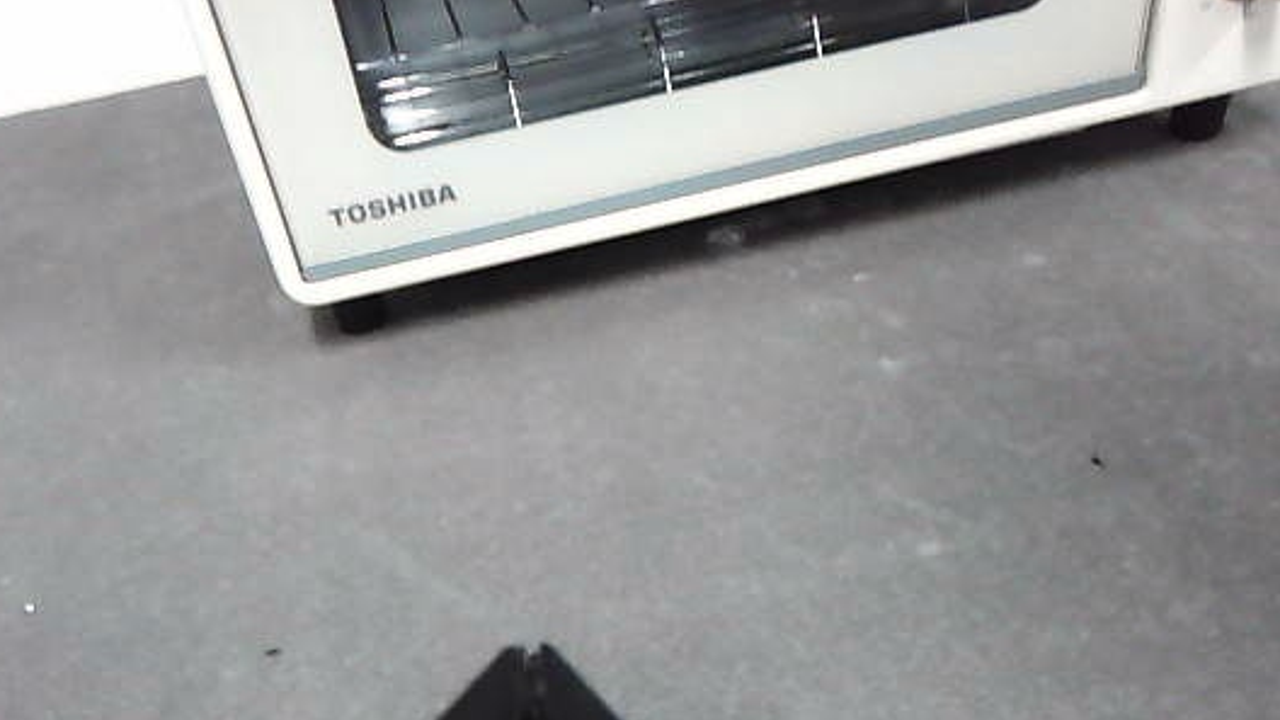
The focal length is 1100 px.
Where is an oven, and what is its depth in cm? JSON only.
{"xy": [464, 204], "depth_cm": 37.0}
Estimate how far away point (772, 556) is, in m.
0.28
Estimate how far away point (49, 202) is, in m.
0.56
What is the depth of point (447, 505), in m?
0.32
